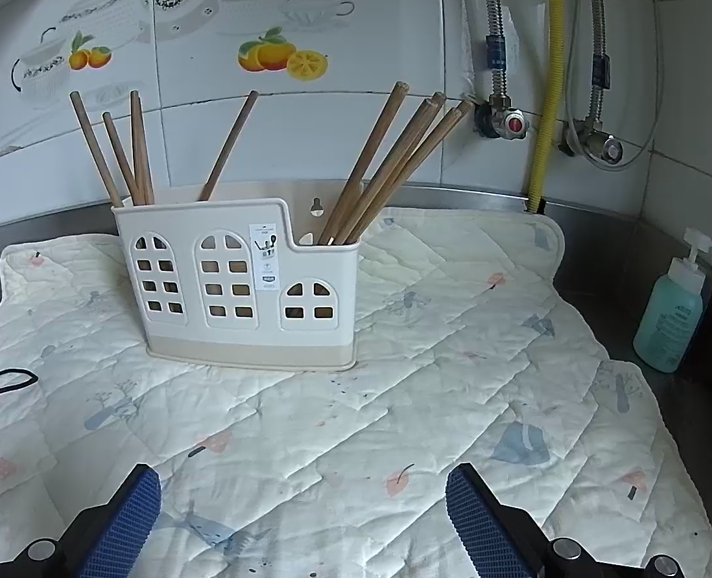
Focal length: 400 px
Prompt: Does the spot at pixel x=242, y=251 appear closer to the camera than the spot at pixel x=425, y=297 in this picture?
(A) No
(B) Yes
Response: B

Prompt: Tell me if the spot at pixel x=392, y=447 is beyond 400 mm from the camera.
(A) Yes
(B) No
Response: B

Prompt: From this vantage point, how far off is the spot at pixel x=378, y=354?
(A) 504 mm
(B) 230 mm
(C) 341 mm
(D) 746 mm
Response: C

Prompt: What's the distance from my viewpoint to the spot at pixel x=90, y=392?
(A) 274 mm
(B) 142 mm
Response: A

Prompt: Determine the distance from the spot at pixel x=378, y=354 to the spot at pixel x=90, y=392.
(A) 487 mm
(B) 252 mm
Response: B

